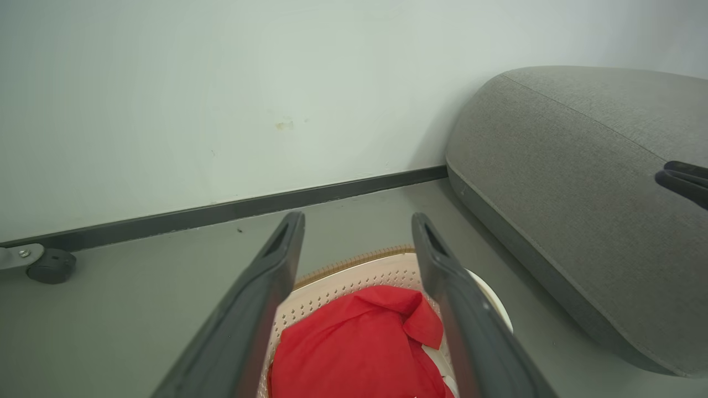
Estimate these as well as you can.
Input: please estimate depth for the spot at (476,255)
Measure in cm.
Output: Roughly 58.3cm from the viewpoint.
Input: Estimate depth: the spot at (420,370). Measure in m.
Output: About 0.343m from the camera.
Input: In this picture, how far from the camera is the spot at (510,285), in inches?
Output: Approximately 21.2in.
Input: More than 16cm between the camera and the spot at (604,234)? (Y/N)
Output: Y
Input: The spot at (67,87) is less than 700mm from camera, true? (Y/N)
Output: Y
